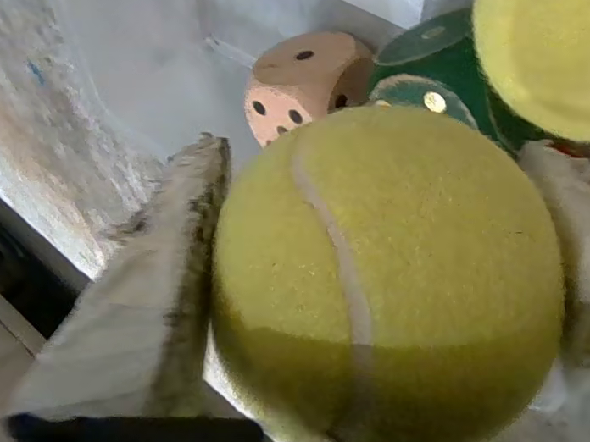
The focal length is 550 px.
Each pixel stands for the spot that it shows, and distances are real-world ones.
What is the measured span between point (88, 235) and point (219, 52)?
0.634 metres

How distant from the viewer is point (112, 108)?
0.294 metres

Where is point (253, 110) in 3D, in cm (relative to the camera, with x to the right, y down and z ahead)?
(-1.9, -4.9, 23.9)

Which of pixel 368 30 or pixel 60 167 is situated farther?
pixel 60 167

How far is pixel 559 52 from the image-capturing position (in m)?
0.131

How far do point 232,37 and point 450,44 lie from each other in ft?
0.544

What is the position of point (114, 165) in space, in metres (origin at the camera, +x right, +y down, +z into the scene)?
(-0.193, -0.060, 0.593)

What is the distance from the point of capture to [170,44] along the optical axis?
0.303m

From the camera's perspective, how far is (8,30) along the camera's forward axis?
53.6cm

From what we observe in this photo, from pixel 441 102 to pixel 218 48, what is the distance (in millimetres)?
183

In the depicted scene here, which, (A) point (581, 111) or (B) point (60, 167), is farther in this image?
(B) point (60, 167)

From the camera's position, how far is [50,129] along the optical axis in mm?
659

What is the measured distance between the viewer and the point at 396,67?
175 millimetres

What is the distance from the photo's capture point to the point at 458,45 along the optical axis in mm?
165

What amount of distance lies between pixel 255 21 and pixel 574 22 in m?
0.190

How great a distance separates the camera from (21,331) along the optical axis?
1.158 metres

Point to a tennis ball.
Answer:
(384, 283)

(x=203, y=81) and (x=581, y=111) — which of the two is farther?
(x=203, y=81)
